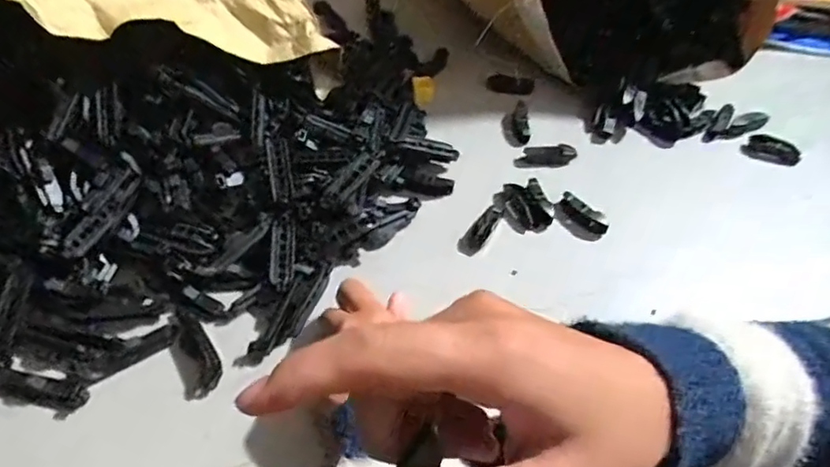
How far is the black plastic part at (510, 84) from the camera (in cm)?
64.3
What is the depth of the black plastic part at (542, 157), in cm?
57.6
